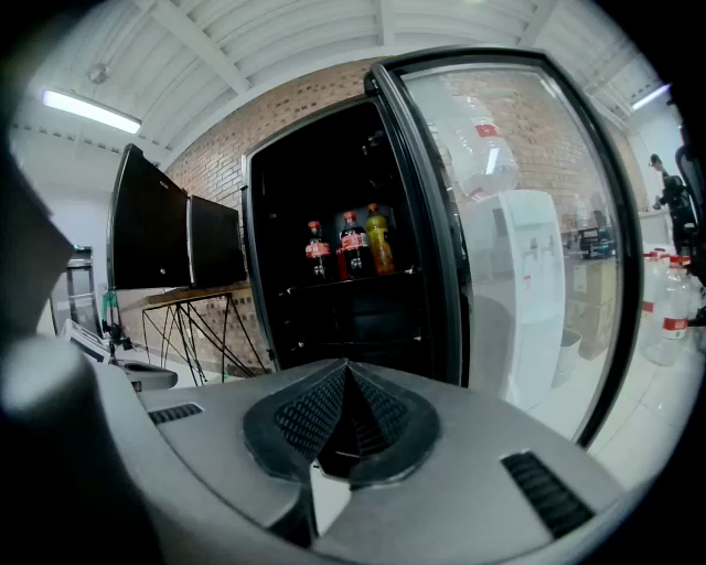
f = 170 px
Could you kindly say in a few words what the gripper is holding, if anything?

Nothing

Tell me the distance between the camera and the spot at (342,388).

That's 9.9 centimetres.

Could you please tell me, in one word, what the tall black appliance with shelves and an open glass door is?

Fridge

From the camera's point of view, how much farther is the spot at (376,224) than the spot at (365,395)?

I'd say 38.1 centimetres.

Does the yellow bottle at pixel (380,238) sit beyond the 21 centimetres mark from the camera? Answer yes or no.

Yes

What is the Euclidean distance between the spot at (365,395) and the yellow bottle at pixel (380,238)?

~43.3 centimetres

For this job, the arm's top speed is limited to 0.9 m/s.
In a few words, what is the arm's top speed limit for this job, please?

0.9 m/s

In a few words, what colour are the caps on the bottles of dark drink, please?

Red

